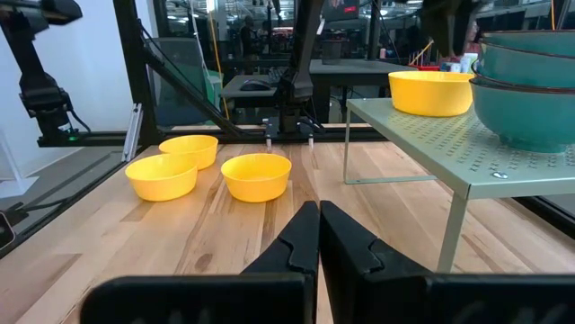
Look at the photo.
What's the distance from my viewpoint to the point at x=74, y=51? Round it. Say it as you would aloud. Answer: two hundred sixty-three centimetres
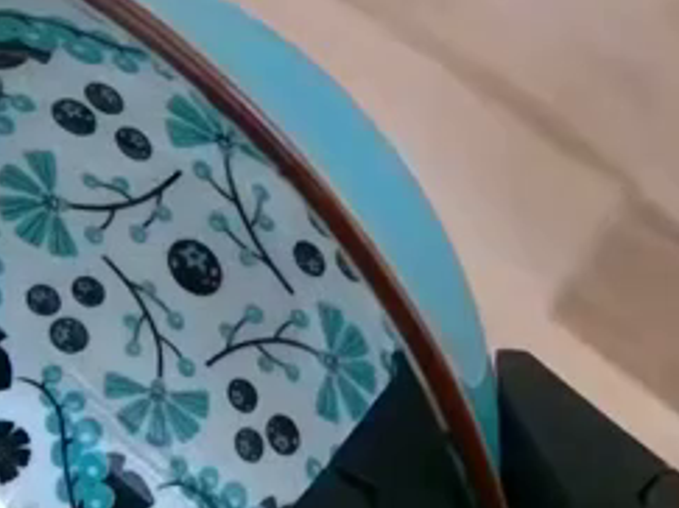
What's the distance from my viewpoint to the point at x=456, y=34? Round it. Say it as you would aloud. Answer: twenty-three centimetres
